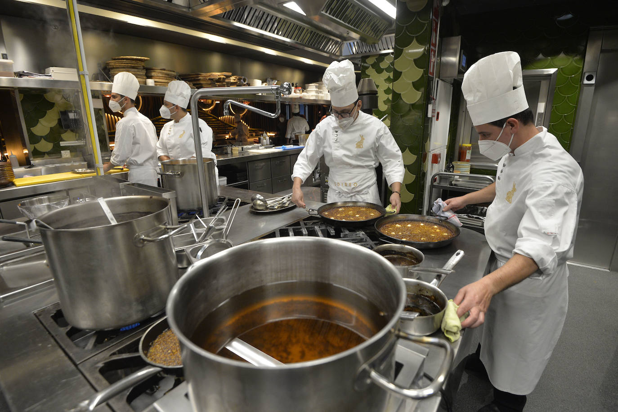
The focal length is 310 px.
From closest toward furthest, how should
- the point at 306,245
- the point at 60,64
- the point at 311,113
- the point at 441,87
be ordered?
the point at 306,245 < the point at 60,64 < the point at 441,87 < the point at 311,113

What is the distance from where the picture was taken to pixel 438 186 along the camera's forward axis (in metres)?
3.73

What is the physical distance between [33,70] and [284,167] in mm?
3962

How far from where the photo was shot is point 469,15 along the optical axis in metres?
4.09

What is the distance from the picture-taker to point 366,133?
2701 mm

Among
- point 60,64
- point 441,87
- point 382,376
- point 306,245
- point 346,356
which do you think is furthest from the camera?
point 441,87

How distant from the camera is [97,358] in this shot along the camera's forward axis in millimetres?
838

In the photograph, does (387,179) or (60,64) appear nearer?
(387,179)

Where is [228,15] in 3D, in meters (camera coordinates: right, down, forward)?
(-0.95, -2.24, 3.66)

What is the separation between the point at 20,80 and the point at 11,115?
111 centimetres

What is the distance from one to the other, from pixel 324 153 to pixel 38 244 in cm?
211

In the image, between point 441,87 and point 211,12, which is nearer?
point 211,12

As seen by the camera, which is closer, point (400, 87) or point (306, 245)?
point (306, 245)

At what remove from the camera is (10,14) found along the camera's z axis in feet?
11.0

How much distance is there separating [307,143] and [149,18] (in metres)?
3.05

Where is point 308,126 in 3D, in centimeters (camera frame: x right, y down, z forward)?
(-1, -219, 852)

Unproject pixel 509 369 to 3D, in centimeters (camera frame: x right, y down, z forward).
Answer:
(100, 82, 155)

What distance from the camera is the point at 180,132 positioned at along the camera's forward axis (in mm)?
4043

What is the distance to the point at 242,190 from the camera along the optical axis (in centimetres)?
304

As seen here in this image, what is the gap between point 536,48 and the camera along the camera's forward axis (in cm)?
387

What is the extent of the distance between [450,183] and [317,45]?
2.94 m

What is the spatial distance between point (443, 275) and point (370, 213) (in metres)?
0.88

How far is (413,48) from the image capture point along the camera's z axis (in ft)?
11.8
